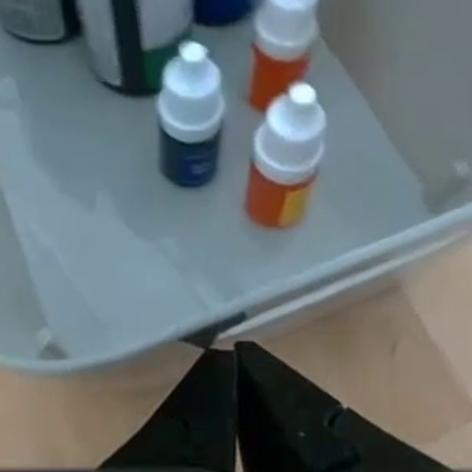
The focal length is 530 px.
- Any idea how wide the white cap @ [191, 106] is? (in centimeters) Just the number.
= 1.7
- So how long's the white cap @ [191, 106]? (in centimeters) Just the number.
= 2.4
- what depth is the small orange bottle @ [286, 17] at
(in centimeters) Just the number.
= 14.5
